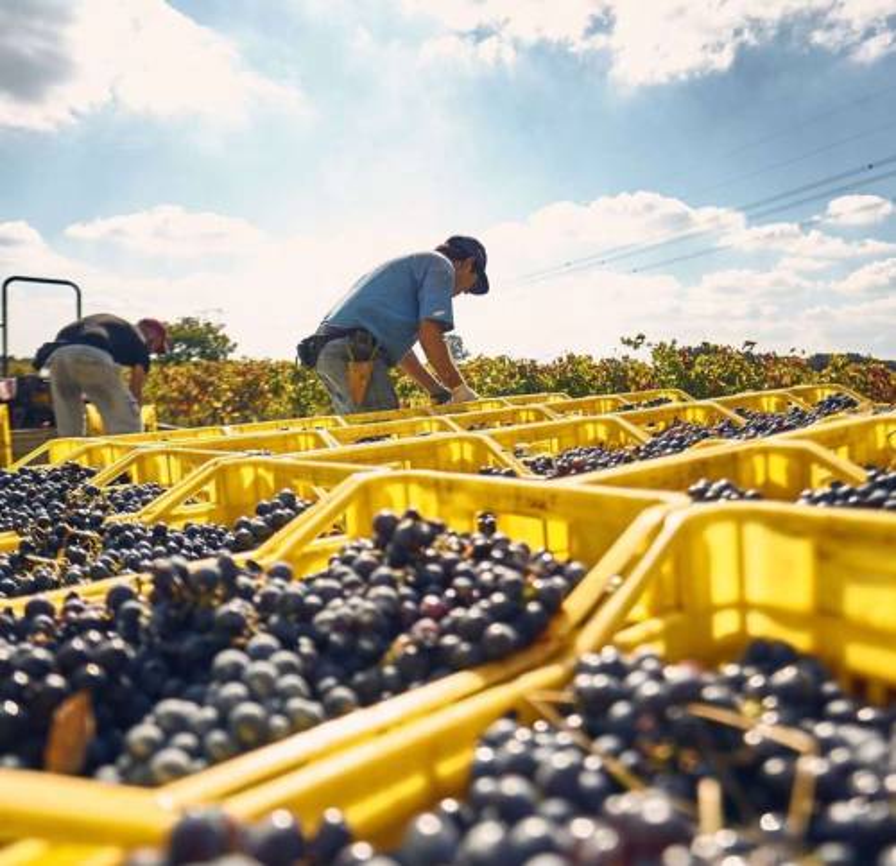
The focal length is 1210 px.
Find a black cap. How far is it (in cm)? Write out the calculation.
Location: (472, 253)
Edges: (459, 235), (488, 293)
Apparent size = √((488 − 459)² + (293 − 235)²) = 65 px
Real size ≈ 25.5 cm
Depth = focal length × real size / apparent size = 1210 × 25.5 / 65 = 474.7 cm
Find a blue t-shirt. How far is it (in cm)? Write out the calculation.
Location: (398, 302)
Edges: (325, 323), (452, 277)
Apparent size = √((452 − 325)² + (323 − 277)²) = 135 px
Real size ≈ 51.8 cm
Depth = focal length × real size / apparent size = 1210 × 51.8 / 135 = 464.3 cm
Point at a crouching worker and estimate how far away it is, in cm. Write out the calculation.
Location: (396, 329)
Edges: (330, 395), (482, 246)
Apparent size = √((482 − 330)² + (395 − 246)²) = 213 px
Real size ≈ 81.6 cm
Depth = focal length × real size / apparent size = 1210 × 81.6 / 213 = 463.5 cm
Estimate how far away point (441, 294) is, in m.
4.54
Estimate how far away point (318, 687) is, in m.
2.33
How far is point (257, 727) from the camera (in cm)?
223.1
